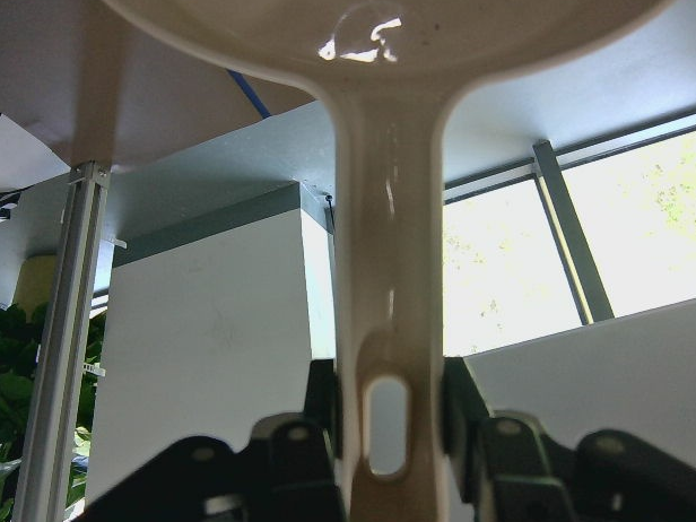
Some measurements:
1. I'm wondering how far the spot at pixel (383, 315) is from the spot at pixel (103, 62).
[A] 24 cm [B] 47 cm
B
2. What's the camera depth reading for the spot at pixel (532, 490)?
[A] 6 cm [B] 8 cm
B
3. Let me know how far beyond the spot at pixel (64, 359) the spot at pixel (200, 186) sits along the viewing direction.
[A] 71 cm [B] 142 cm
B
4. Determine whether the spot at pixel (103, 62) is positioned at a distance of less than 30 cm from the camera.
[A] Yes [B] No
B
5. What distance separates the spot at pixel (286, 75) from the camera?
[A] 10 cm [B] 16 cm
B
6. Which is the closer of the two, the spot at pixel (263, 86) or the spot at pixel (383, 315)?
[A] the spot at pixel (383, 315) [B] the spot at pixel (263, 86)
A
